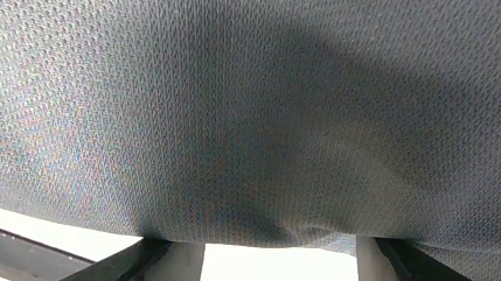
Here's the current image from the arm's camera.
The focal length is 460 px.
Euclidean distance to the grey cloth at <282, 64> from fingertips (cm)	7.8
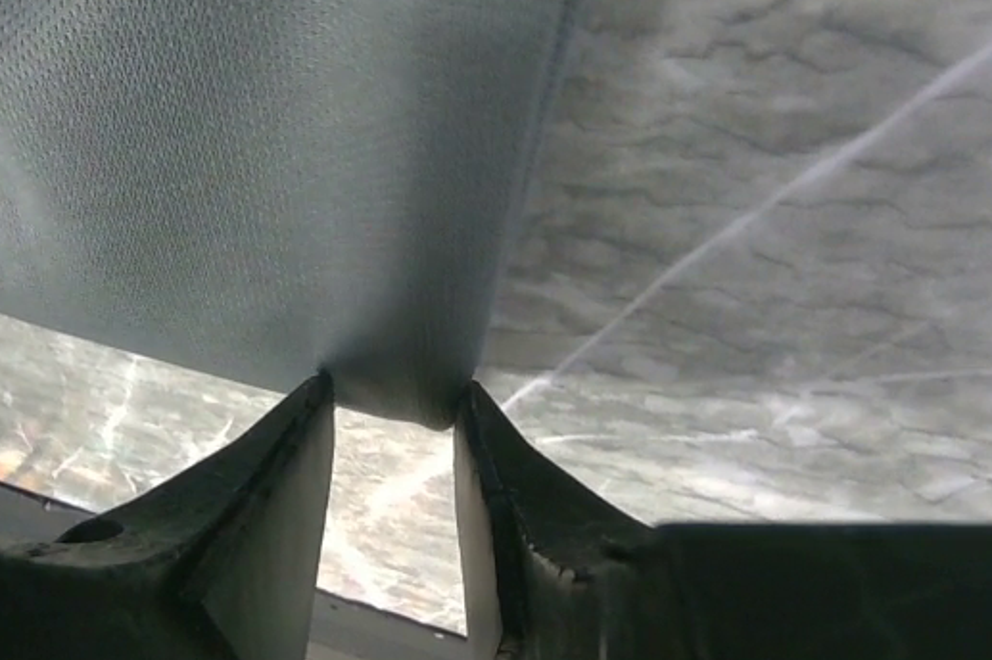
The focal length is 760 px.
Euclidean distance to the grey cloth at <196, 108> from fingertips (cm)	6.6
